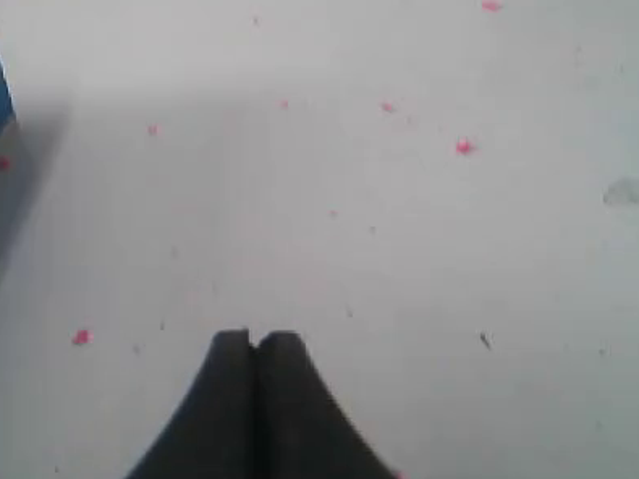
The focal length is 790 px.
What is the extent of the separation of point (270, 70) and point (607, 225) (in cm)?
22.9

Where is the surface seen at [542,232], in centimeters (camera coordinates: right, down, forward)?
(10.1, -0.4, 37.8)

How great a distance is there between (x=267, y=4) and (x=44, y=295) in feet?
1.045

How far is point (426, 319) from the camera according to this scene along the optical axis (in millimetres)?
338

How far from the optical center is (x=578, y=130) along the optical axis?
0.441m

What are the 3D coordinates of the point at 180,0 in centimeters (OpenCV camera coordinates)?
(-10.7, -18.5, 59.9)

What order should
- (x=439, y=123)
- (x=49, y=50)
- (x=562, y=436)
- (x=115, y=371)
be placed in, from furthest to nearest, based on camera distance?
(x=49, y=50) → (x=439, y=123) → (x=115, y=371) → (x=562, y=436)

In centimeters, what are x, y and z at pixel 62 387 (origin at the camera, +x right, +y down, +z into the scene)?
(-10.2, 5.9, 31.4)

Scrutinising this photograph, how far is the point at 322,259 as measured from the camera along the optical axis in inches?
14.45

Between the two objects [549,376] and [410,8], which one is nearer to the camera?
[549,376]

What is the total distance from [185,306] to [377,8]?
1.025 feet

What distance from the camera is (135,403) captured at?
1.010ft

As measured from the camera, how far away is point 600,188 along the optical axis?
0.402 m

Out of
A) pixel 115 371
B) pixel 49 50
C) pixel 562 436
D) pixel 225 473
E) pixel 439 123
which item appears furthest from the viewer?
pixel 49 50

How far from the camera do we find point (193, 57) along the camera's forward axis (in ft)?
1.721

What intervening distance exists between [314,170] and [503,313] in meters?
0.129

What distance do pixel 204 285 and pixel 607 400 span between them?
0.545 feet

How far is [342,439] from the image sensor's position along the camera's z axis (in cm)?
8.8

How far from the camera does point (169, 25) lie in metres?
0.566

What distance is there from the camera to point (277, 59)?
517 mm

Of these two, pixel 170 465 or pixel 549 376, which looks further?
pixel 549 376

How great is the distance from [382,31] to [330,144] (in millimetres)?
141

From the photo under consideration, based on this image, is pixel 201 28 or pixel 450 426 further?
pixel 201 28
